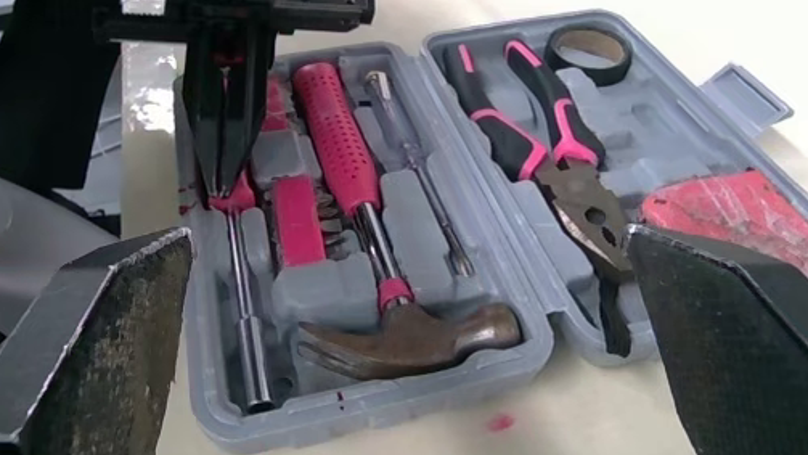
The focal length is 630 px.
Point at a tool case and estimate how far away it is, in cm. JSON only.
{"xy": [667, 129], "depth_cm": 28.8}
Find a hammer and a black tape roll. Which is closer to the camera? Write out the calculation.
Hammer: at (415, 344), depth ≈ 21.2 cm
Black tape roll: at (593, 49), depth ≈ 33.1 cm
Compare the depths: 21.2 < 33.1
Closer: hammer
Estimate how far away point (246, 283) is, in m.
0.241
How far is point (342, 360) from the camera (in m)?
0.213
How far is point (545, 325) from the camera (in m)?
0.217
